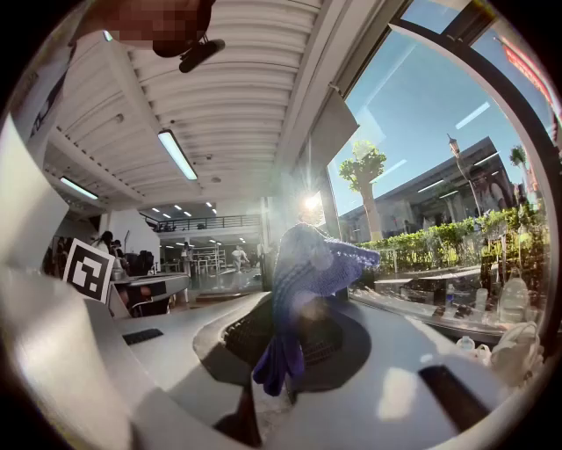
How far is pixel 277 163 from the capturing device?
2466 millimetres

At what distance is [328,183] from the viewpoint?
5.215ft

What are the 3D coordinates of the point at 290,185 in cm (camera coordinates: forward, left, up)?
(255.3, -12.1, 81.4)

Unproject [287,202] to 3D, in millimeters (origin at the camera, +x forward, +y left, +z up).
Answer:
(2481, -66, 463)

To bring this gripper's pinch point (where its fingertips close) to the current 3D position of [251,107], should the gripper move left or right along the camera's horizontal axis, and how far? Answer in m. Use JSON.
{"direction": "left", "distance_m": 0.442}

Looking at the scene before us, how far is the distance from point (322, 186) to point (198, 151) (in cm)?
228.9

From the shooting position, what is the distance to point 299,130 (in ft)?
5.455

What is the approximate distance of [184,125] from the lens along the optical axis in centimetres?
140.3

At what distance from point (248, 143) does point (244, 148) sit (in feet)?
0.497

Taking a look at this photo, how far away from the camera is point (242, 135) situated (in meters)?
1.918

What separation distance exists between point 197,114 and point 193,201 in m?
2.488

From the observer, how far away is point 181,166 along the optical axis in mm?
1798

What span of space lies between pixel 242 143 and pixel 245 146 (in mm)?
82

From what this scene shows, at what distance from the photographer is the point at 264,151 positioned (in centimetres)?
238.3

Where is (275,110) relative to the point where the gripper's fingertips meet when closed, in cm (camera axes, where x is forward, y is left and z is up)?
(143.4, 12.0, 173.0)

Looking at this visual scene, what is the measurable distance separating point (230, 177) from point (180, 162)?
4.665ft

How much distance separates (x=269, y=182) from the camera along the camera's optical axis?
354.6 cm

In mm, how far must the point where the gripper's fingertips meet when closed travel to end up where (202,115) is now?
2344

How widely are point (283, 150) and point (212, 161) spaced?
1.470 m

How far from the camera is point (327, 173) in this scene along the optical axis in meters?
1.614

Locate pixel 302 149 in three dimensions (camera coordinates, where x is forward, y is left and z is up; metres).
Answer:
(2.006, -0.304, 1.280)
